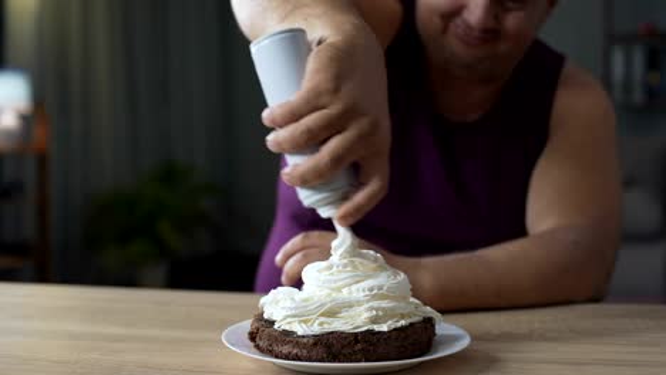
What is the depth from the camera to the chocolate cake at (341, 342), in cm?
73.9
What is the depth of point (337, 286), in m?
0.80
